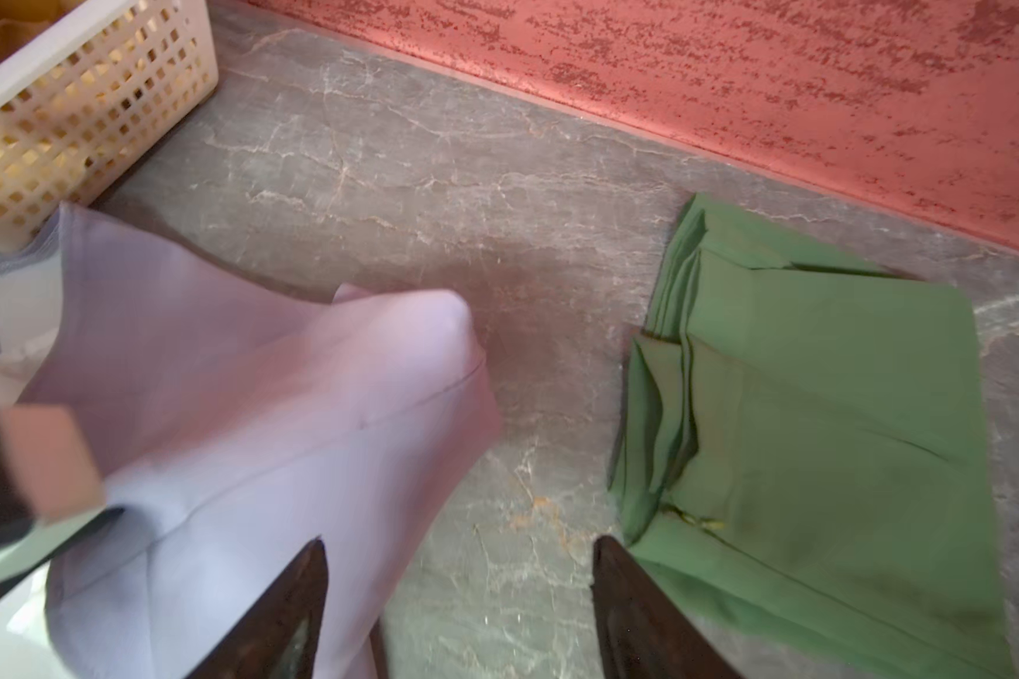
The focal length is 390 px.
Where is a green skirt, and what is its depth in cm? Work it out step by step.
Location: (811, 423)
Edges: (784, 642), (907, 278)
Size in pixels = √((907 - 784)² + (642 - 278)²) = 384 px
True size ≈ 23.3 cm
Depth = focal length · true size / size in pixels = 390 · 23.3 / 384 = 23.7 cm
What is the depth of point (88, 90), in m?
0.237
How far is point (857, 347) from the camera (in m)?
0.251
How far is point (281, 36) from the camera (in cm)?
35.6
